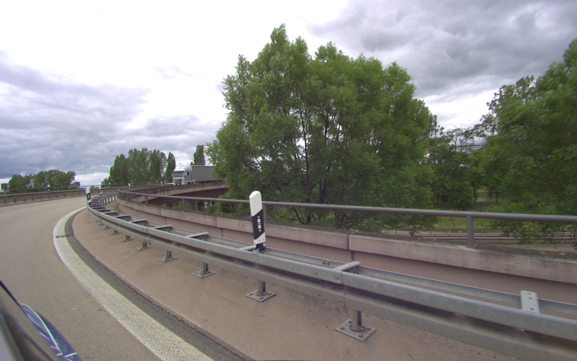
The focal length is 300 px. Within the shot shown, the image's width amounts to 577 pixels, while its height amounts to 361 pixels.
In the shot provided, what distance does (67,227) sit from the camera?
10.6 m

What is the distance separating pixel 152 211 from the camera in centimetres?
854

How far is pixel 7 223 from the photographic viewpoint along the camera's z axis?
11.9 m

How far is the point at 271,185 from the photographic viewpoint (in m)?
7.08

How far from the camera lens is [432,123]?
9152mm

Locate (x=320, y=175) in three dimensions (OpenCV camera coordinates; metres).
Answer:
(0.88, -0.10, 7.25)

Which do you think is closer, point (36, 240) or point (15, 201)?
point (36, 240)

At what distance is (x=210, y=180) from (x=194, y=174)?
490cm

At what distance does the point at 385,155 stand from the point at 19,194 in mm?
31903

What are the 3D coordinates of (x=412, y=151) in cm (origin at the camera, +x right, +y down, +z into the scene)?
(377, -79, 880)

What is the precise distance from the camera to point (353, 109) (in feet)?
21.8

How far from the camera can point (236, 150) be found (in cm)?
701

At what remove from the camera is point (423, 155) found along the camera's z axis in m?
8.62

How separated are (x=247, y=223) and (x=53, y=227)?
51735 millimetres

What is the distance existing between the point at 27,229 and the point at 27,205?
15.7 m

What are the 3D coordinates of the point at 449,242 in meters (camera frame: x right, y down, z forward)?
(11.98, 4.46, 21.73)

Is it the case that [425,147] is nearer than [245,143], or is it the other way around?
[245,143]

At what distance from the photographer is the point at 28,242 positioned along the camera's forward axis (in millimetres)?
7831

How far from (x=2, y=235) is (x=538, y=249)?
25350mm

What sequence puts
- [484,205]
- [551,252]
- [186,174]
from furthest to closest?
1. [186,174]
2. [551,252]
3. [484,205]

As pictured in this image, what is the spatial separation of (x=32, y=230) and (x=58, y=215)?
535 centimetres

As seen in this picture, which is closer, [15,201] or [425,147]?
[425,147]

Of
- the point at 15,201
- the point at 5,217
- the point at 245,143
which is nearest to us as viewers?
the point at 245,143
